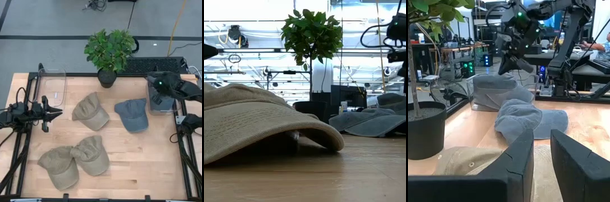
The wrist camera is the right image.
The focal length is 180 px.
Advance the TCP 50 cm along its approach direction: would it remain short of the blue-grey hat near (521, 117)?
No.

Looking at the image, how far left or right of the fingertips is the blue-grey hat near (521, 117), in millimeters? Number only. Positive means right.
-15

